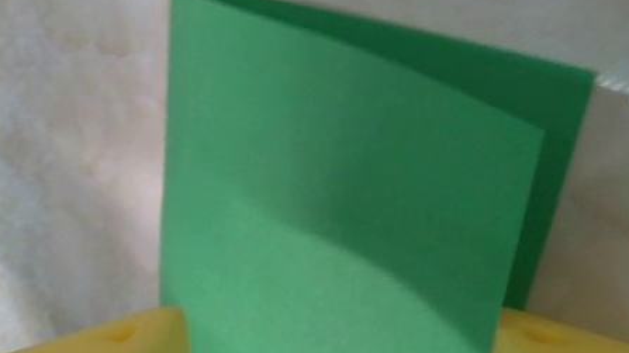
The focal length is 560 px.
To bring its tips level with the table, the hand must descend 24 mm.
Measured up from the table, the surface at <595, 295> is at 0 mm.
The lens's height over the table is 93 mm.
